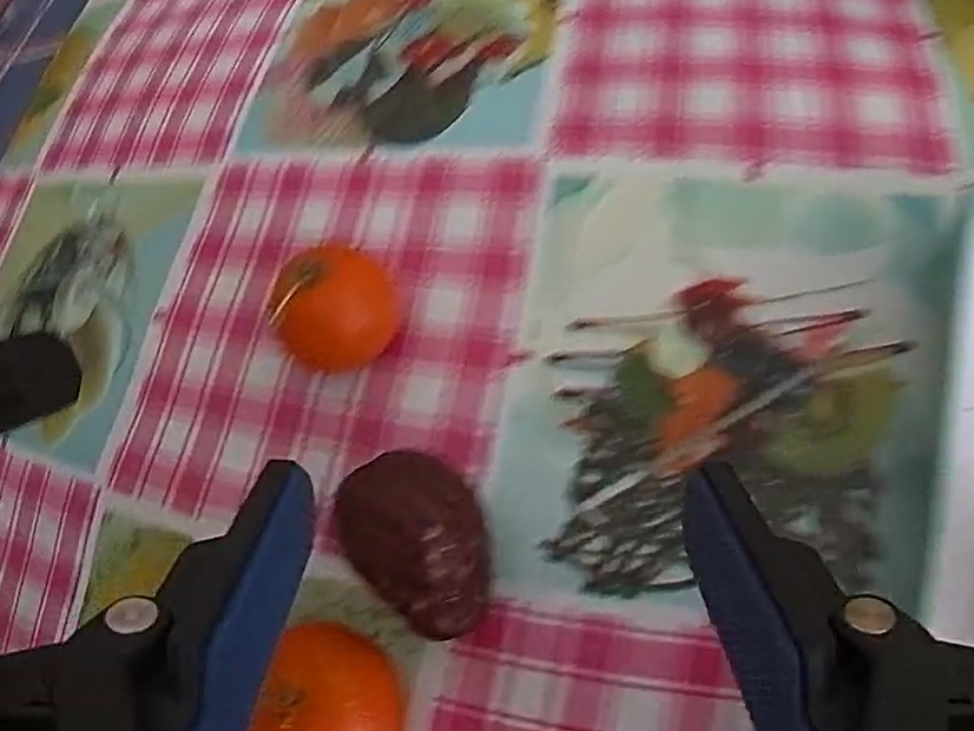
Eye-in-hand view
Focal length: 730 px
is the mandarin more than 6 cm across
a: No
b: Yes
a
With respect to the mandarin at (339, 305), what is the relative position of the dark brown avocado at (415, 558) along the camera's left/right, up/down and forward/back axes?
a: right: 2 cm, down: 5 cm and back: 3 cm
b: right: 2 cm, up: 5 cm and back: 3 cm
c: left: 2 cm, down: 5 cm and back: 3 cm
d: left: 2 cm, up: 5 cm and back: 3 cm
a
